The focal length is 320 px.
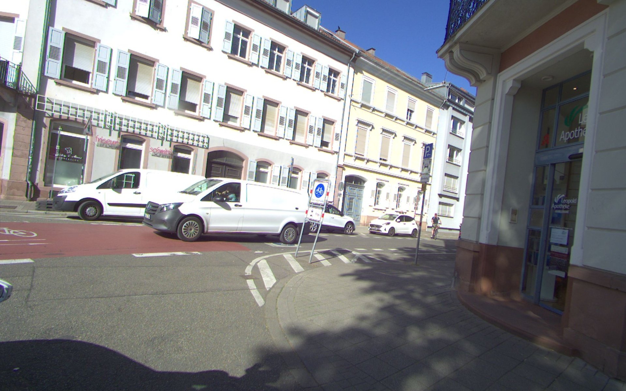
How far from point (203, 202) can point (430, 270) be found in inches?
250

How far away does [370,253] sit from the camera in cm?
1167

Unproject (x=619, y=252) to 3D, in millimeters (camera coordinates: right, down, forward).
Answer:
(3011, 457, 3174)

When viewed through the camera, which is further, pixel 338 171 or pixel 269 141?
pixel 338 171

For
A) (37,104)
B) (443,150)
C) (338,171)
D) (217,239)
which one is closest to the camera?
(217,239)

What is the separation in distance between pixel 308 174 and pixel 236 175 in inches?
198

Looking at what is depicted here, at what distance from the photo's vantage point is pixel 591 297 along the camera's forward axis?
334 centimetres

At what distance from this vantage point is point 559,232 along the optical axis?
491cm

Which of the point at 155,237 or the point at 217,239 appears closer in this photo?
the point at 155,237

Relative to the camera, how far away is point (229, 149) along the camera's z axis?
18.4 metres

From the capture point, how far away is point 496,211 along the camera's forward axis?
533cm

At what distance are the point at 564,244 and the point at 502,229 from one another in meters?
0.84

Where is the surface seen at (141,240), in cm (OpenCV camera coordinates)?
(-429, 86, 800)

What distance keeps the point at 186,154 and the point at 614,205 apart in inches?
786

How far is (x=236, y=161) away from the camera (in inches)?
800

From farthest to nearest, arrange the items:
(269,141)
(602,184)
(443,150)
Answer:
1. (443,150)
2. (269,141)
3. (602,184)

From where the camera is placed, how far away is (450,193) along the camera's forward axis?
32.3m

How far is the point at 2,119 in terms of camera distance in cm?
1290

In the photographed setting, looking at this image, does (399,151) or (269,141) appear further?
(399,151)

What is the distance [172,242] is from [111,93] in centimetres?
1047

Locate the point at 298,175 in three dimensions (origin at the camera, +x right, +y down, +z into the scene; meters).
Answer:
(-1.11, -1.92, 21.91)

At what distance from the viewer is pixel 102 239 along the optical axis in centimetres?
736

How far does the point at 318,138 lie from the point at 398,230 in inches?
315
